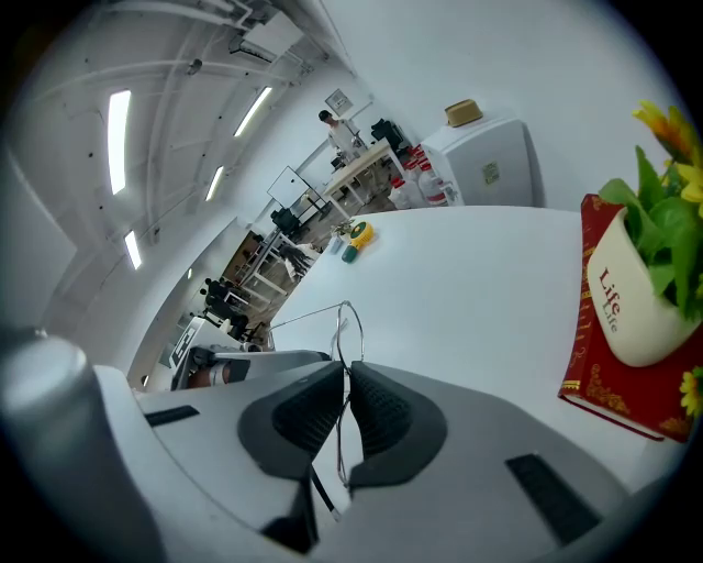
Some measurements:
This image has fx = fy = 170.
In this picture, how far from the camera is the spot at pixel <233, 214>?
529 cm or so.
Which is further off, the spot at pixel <363, 133> or the spot at pixel <268, 169>?
The spot at pixel <268, 169> lies farther out.
What's the range from the camera to the spot at pixel <269, 246>?
309 cm or so.
Tell me the distance between the spot at pixel <233, 214> and the spot at pixel <267, 209>.
Roughly 142 cm in a straight line.
What's the depth to the spot at pixel <484, 381>?
15 cm.
Find the depth of the spot at pixel <267, 209>.
The camera is 535 cm from the spot at pixel <267, 209>.
